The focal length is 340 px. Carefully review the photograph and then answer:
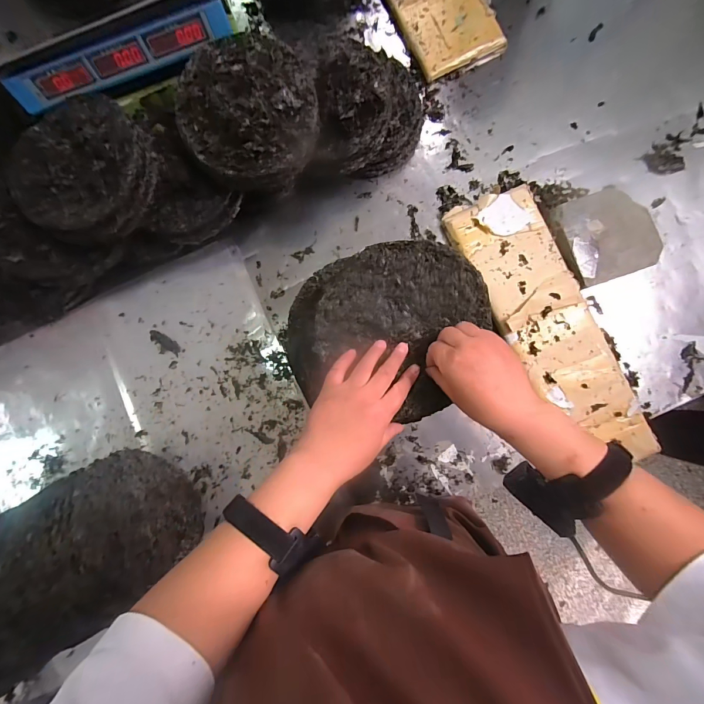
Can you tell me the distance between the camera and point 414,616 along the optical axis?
0.700 feet

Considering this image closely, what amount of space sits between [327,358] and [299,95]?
369 mm

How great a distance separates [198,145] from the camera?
0.468m

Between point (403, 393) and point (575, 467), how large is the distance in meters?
0.163

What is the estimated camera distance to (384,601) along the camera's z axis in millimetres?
232

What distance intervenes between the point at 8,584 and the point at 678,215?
1098 mm

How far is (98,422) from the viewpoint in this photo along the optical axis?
587mm

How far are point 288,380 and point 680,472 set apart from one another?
147.2 centimetres

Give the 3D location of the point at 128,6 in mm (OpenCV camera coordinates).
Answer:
(-300, -465, 459)

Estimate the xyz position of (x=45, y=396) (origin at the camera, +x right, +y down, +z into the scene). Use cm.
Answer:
(-53.2, 7.8, 59.2)

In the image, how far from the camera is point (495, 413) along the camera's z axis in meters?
0.317

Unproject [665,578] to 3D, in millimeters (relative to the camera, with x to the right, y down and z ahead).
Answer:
(226, 163, 246)

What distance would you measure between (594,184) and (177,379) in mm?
811

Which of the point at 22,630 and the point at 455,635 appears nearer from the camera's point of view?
the point at 455,635

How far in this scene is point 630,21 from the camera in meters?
0.618

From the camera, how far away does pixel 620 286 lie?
59.1 centimetres

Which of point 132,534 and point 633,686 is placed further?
point 132,534

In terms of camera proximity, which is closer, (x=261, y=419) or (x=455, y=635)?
(x=455, y=635)

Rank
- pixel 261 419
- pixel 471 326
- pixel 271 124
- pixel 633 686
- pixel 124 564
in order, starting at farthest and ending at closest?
pixel 261 419
pixel 271 124
pixel 124 564
pixel 471 326
pixel 633 686

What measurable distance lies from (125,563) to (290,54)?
695 mm

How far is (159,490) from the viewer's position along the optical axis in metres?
0.515

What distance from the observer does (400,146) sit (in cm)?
58.9

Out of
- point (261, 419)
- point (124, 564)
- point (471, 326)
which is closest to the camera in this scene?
point (471, 326)
